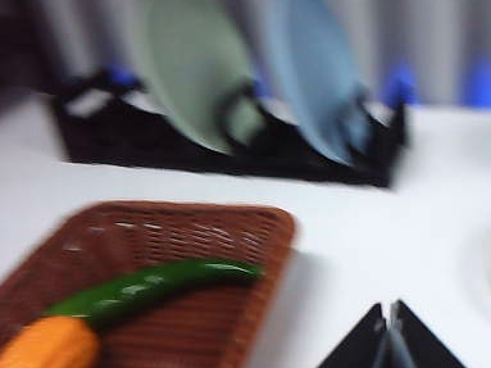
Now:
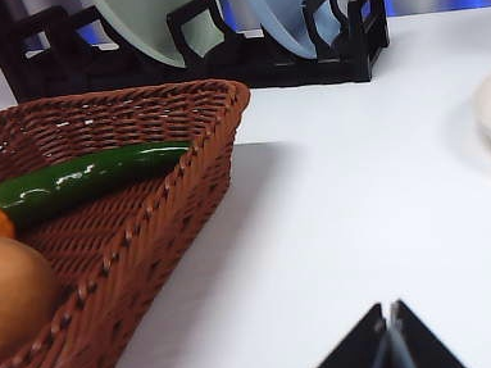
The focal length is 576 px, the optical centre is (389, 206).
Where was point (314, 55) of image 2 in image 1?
[345, 160]
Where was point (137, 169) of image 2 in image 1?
[194, 282]
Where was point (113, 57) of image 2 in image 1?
[156, 125]
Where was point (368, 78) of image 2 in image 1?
[390, 185]
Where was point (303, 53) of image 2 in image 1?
[336, 158]
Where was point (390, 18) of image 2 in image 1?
[410, 109]
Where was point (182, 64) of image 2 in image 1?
[225, 151]
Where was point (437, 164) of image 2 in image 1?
[451, 301]
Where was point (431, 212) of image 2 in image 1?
hidden
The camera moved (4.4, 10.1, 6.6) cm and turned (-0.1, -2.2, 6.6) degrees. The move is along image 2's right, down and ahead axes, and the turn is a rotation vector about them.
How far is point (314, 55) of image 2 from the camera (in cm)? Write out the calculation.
Match in image 1: (345, 160)
Lens distortion: small
With the camera's turn undone = (345, 160) rotated by (0.1, 2.2, -6.6) degrees = (362, 163)
Disparity in y = 163 - 55 = 108 px
Pixels from centre = 163 - 206 = -43 px
Depth = (focal length · move down - pixels from centre · move ahead) / disparity = (576 · 10.1 - (-43) · 6.6) / 108 = (5817.6 - (-283.8)) / 108 = 6101.4 / 108 = 56.5 cm
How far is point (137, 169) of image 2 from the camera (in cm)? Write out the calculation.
Match in image 1: (194, 282)
Lens distortion: small
With the camera's turn undone = (194, 282) rotated by (0.1, 2.2, -6.6) degrees = (228, 300)
Disparity in y = 300 - 169 = 131 px
Pixels from centre = 300 - 206 = 94 px
Depth = (focal length · move down - pixels from centre · move ahead) / disparity = (576 · 10.1 - 94 · 6.6) / 131 = (5817.6 - 620.4) / 131 = 5197.2 / 131 = 39.7 cm
